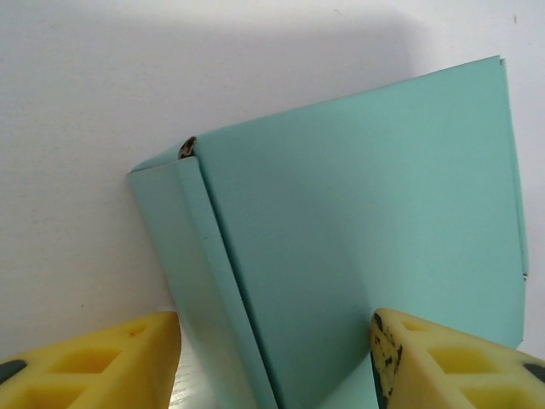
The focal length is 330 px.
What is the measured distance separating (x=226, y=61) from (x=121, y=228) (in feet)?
0.211

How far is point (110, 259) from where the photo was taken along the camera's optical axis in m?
0.095

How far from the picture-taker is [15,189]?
0.082 m

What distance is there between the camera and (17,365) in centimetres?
6.4

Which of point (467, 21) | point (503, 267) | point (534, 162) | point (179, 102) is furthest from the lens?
point (534, 162)

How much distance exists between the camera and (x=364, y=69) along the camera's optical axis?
0.152 m

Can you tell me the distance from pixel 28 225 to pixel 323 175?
77 mm

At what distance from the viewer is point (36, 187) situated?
0.276 feet

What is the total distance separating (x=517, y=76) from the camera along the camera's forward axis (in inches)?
9.79

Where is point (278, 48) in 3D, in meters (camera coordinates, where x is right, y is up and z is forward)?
(0.003, 0.059, 0.125)

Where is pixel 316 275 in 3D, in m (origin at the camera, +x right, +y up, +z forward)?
(0.012, -0.018, 0.086)

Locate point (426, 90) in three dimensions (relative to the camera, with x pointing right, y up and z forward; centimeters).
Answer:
(5.9, 4.3, 12.4)

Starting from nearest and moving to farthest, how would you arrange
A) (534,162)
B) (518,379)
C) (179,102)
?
(518,379)
(179,102)
(534,162)

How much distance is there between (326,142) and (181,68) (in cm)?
5.1

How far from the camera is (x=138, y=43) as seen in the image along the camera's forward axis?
0.317 ft

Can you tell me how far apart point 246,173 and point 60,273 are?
2.25 inches

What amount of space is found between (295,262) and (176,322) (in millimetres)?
38

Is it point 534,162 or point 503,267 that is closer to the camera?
point 503,267

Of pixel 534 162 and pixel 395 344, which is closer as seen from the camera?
pixel 395 344

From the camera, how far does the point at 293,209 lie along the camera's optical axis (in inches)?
3.27

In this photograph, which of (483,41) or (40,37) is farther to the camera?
(483,41)

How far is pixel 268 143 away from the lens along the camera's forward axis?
83 millimetres

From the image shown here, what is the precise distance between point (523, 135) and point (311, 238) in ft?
0.866
